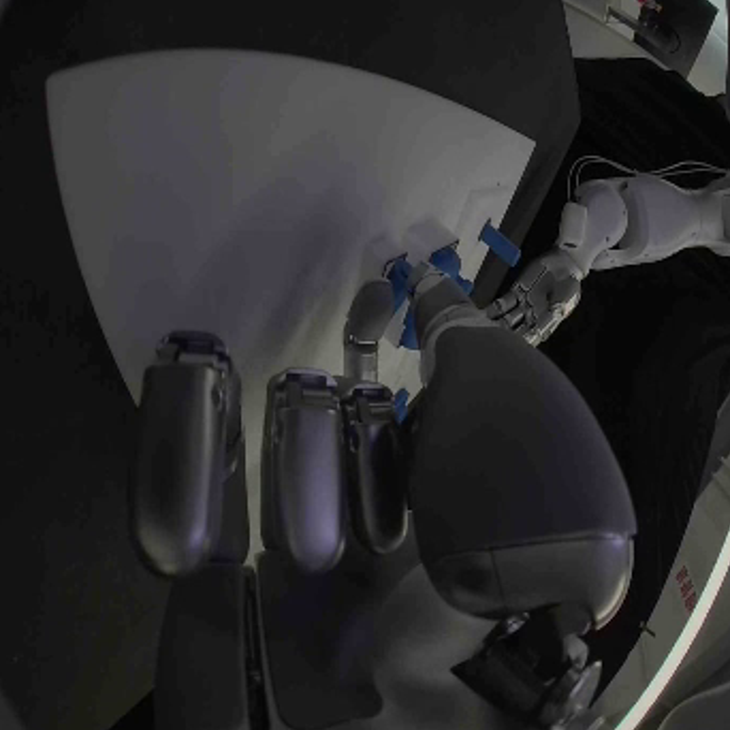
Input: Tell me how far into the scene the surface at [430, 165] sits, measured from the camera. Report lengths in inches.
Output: 6.0
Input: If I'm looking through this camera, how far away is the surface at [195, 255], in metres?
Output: 0.083
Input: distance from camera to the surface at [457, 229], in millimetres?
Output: 232
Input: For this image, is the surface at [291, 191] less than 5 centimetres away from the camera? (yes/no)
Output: no
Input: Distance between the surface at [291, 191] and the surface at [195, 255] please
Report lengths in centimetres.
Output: 3.9
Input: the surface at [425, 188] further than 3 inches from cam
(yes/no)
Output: yes
